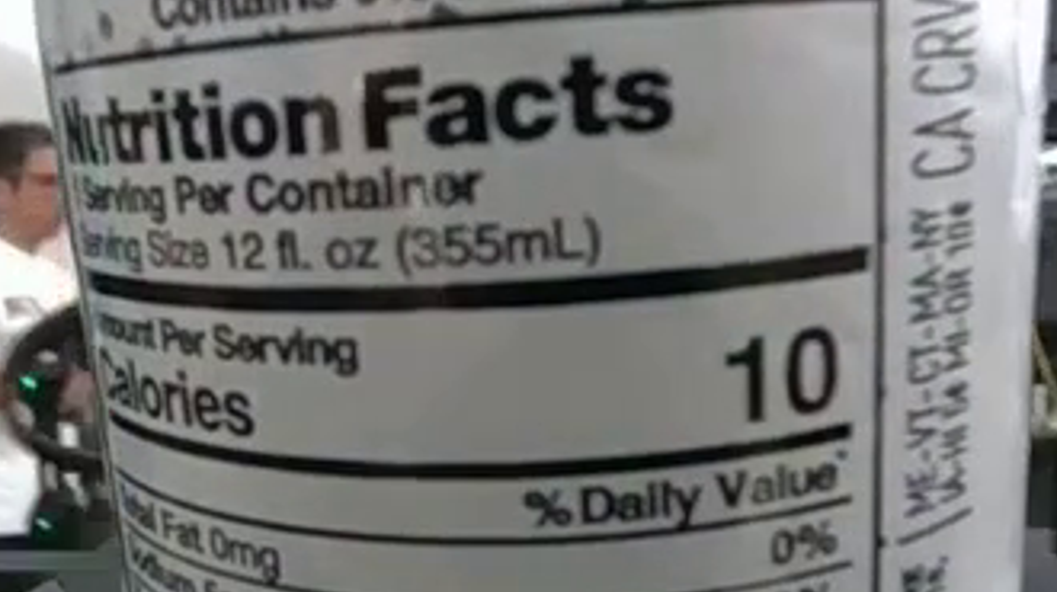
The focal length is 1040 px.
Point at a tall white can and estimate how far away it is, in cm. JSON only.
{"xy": [542, 40], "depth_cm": 4.8}
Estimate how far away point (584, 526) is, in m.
0.05
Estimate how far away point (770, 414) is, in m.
0.05
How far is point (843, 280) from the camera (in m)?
0.05
